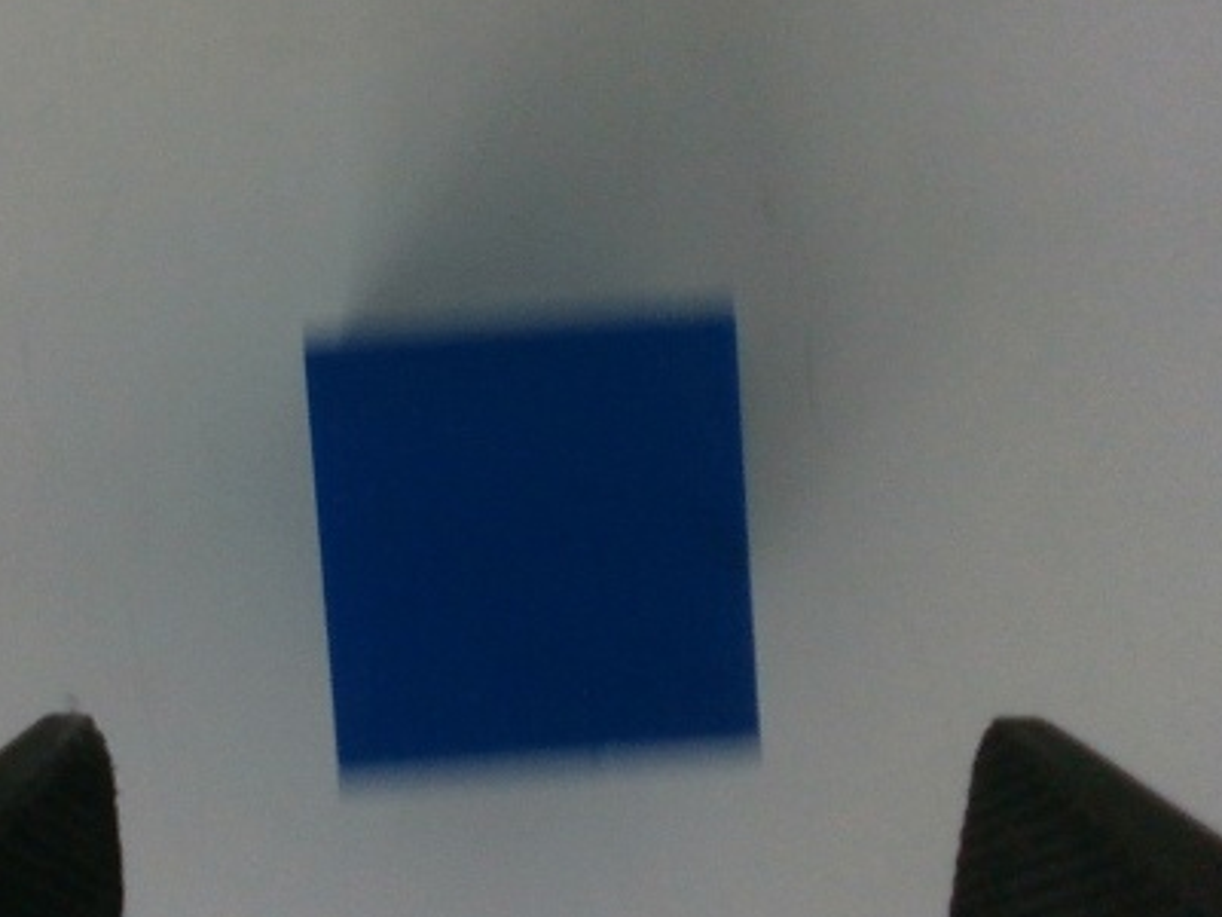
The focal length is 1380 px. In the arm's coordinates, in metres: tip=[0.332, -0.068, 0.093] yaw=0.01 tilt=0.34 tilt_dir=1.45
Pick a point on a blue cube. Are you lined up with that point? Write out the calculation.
Blue cube: at (526, 447)
Where the gripper would land: (499, 755)
Error right in the picture ≈ 0.002 m
Error up in the picture ≈ 0.033 m
Picture right, in the arm's axes = (cos(yaw), sin(yaw)) = (cos(0.01), sin(0.01)) = (1.000, 0.010)
Picture up, in the arm's axes = (-sin(yaw), cos(yaw)) = (-0.010, 1.000)
Move = error right × picture right + error up × picture up = 0.002 × (1.000, 0.010) + 0.033 × (-0.010, 1.000) = (0.002, 0.033) m
New position = tip + move = (0.332, -0.068) + (0.002, 0.033) = (0.334, -0.035) m
Distance to move = √(0.002² + 0.033²) = 0.033 m
Lined up (within 0.02 m)? 0.033 ≥ 0.02, so no
